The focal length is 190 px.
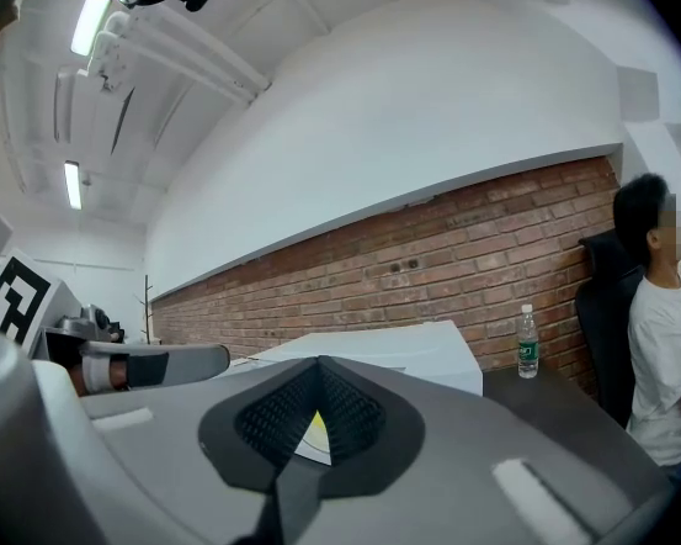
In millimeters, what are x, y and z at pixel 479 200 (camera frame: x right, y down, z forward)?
(515, -258, 581)

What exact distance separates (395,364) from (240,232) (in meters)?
1.046

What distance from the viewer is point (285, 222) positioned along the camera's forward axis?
82.0 cm

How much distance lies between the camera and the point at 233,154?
110.0cm

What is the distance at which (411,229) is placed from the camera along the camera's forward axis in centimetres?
69.4

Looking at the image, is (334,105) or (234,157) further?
(234,157)

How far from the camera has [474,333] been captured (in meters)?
0.577

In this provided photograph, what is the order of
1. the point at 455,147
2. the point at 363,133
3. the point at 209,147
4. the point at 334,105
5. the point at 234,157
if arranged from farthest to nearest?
the point at 209,147
the point at 234,157
the point at 334,105
the point at 363,133
the point at 455,147

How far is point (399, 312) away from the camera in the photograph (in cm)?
70.5

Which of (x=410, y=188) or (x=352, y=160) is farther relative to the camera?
(x=352, y=160)

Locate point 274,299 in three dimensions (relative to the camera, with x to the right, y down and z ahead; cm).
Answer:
(-37.7, 15.3, 100.9)

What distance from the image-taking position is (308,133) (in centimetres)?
78.5

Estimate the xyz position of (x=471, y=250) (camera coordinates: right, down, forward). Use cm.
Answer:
(46.6, -7.4, 59.8)

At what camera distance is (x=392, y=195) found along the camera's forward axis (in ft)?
1.991

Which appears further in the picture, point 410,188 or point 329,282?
point 329,282

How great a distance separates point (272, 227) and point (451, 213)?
778 millimetres

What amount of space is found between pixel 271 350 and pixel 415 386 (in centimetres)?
43.4

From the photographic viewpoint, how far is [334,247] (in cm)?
84.5

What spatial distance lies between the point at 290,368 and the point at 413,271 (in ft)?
2.198

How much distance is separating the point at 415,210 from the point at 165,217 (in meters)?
3.030

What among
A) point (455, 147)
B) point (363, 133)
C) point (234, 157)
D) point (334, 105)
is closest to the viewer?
point (455, 147)

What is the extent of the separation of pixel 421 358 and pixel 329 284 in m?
0.622

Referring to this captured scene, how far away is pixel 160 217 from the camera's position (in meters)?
2.085
